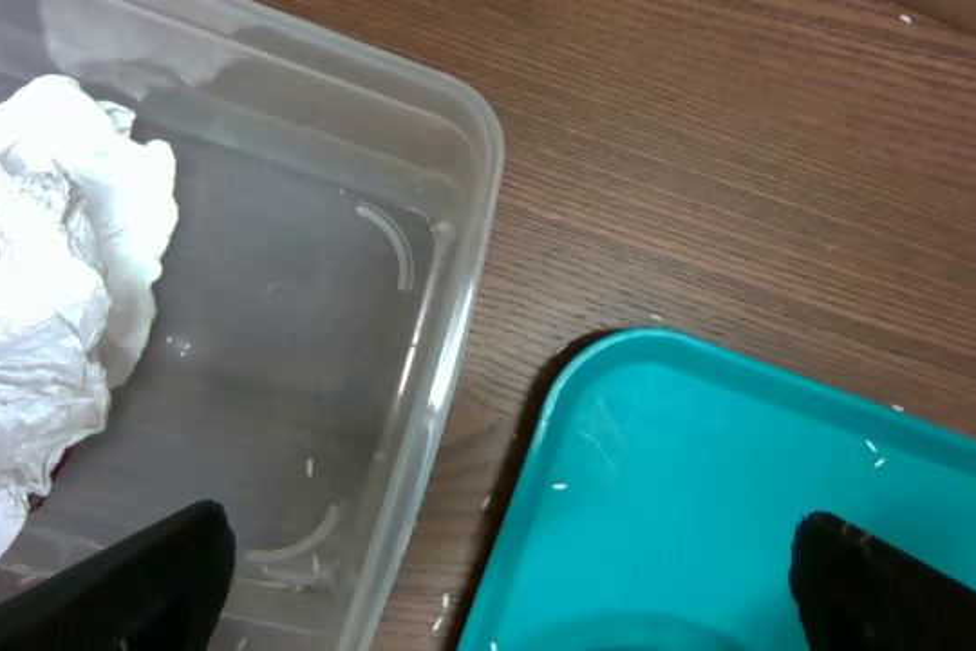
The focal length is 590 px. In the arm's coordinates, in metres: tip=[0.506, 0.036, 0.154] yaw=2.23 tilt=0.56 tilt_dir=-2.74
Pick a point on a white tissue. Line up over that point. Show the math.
White tissue: pixel (53, 190)
Where the gripper would land: (453, 437)
Error right in the image ≈ -0.132 m
Error up in the image ≈ 0.082 m
Image right, in the arm's axes = (cos(yaw), sin(yaw)) = (cos(2.23), sin(2.23)) = (-0.612, 0.790)
Image up, in the arm's axes = (-sin(yaw), cos(yaw)) = (-0.790, -0.612)
Move = error right * image right + error up * image up = -0.132 * (-0.612, 0.790) + 0.082 * (-0.790, -0.612) = (0.016, -0.154) m
Target = tip + move = (0.506, 0.036) + (0.016, -0.154) = (0.522, -0.118) m
Length of the move = sqrt(0.016^2 + (-0.154)^2) = 0.155 m
Already lined up (within 0.02 m)? 0.155 >= 0.02, so no
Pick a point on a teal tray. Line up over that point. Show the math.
Teal tray: pixel (696, 445)
Where the gripper would land: (453, 437)
Error right in the image ≈ 0.107 m
Error up in the image ≈ -0.003 m
Image right, in the arm's axes = (cos(yaw), sin(yaw)) = (cos(2.23), sin(2.23)) = (-0.612, 0.790)
Image up, in the arm's axes = (-sin(yaw), cos(yaw)) = (-0.790, -0.612)
Move = error right * image right + error up * image up = 0.107 * (-0.612, 0.790) + (-0.003) * (-0.790, -0.612) = (-0.063, 0.086) m
Target = tip + move = (0.506, 0.036) + (-0.063, 0.086) = (0.443, 0.122) m
Length of the move = sqrt((-0.063)^2 + 0.086^2) = 0.107 m
Already lined up (within 0.02 m)? 0.107 >= 0.02, so no
